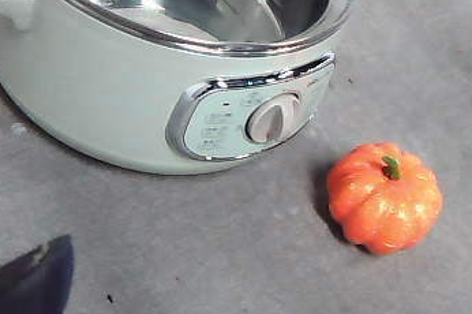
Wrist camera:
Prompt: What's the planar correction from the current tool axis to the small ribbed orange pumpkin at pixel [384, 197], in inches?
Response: Right: 2.7 in, down: 4.9 in.

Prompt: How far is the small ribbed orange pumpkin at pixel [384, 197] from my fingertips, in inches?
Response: Roughly 12.1 in.

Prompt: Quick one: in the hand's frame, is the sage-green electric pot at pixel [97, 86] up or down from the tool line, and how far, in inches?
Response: Down: 1.3 in.

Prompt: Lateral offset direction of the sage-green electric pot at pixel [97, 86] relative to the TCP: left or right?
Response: Left.

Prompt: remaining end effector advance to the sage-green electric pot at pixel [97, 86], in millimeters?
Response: Roughly 231 mm.

